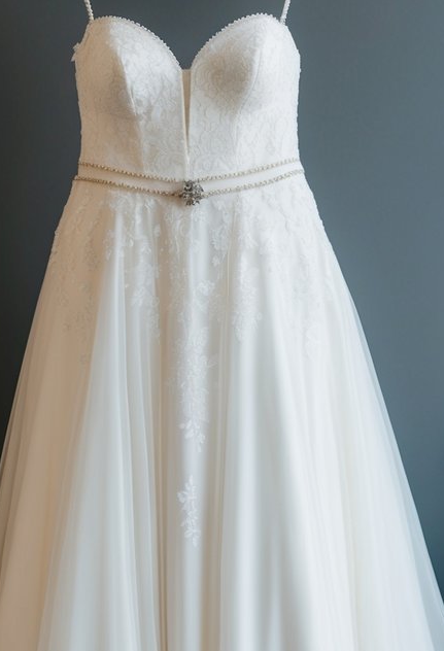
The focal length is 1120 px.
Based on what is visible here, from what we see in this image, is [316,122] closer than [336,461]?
No

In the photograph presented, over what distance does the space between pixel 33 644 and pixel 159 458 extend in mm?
437

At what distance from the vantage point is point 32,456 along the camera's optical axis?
86.9 inches

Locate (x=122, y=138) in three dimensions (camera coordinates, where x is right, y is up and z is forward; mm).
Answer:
(-197, 368, 2196)

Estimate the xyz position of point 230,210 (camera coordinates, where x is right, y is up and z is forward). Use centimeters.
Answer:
(2, 22, 218)

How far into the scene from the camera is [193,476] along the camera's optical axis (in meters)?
2.10

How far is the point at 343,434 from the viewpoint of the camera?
229cm

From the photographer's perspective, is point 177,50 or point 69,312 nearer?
point 69,312

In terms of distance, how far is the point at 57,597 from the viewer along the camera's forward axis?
2.07 metres

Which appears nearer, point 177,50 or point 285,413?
point 285,413

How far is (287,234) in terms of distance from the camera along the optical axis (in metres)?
2.21

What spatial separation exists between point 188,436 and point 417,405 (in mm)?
838

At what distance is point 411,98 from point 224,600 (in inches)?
51.1

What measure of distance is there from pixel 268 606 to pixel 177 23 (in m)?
1.35

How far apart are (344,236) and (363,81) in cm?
37

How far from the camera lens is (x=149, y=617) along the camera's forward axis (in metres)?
2.10

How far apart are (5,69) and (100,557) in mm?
1210

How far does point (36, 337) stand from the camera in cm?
230

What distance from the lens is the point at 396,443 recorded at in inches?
100

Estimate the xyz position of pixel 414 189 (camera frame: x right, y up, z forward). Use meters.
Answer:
(0.46, 0.33, 2.71)

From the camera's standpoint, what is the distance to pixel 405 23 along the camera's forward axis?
2.67m
